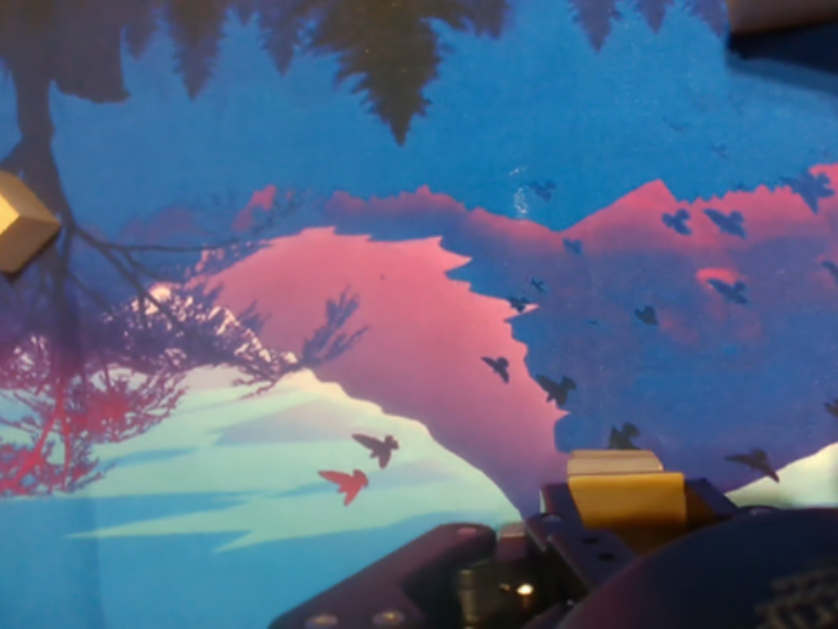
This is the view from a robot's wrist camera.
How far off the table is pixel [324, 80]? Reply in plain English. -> It's 0.000 m up.
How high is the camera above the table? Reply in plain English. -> The camera is at 0.326 m.
